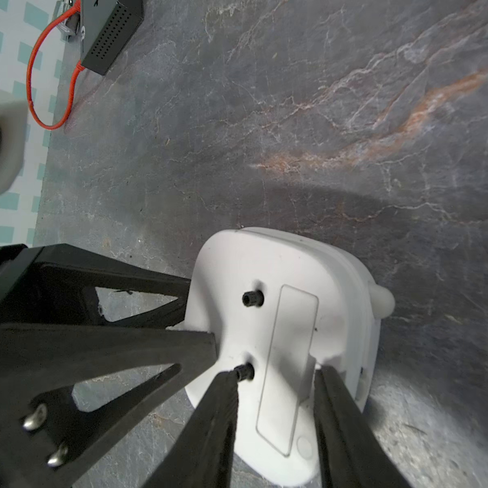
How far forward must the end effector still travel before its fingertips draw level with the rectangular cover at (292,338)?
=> about 0.6 in
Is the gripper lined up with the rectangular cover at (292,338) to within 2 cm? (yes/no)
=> yes
